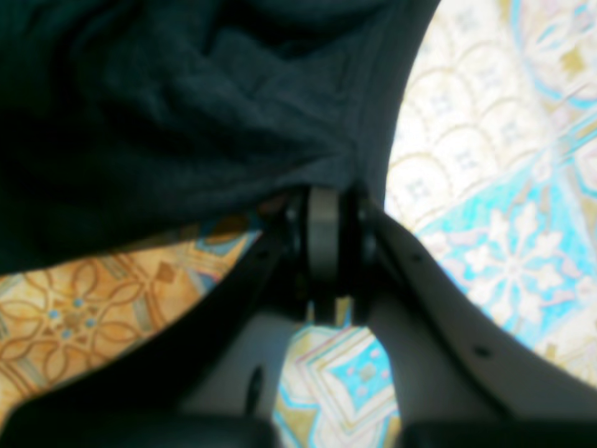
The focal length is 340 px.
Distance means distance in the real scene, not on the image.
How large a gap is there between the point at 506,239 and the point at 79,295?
0.606ft

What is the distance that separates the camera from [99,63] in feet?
0.382

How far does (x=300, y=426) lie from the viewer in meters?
0.150

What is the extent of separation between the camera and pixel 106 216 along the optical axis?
0.122 metres

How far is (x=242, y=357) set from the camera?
64 mm

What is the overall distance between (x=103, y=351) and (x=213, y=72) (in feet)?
0.365

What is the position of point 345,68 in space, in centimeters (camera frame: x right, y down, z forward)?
(1.8, -6.0, 13.1)

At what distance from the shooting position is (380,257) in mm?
85

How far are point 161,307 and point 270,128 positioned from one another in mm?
81

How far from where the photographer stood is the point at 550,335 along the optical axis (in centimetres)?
16.3

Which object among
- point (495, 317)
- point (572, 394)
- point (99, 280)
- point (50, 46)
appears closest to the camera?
point (572, 394)

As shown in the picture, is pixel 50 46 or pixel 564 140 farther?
pixel 564 140

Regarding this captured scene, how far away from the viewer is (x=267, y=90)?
0.127m

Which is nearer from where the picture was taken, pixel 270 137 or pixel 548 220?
pixel 270 137

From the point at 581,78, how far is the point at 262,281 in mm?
192

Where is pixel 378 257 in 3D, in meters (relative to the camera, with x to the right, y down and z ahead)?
(0.021, 0.009, 0.086)

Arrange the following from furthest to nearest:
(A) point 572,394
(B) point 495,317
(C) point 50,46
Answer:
(B) point 495,317 → (C) point 50,46 → (A) point 572,394

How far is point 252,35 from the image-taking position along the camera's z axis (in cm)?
12.5

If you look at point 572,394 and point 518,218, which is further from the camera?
point 518,218

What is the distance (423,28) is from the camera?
142 millimetres

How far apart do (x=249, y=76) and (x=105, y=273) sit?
0.090 meters

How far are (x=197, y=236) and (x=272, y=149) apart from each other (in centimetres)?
4.3

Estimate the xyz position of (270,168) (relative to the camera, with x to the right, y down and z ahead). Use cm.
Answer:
(-1.0, -2.0, 12.7)
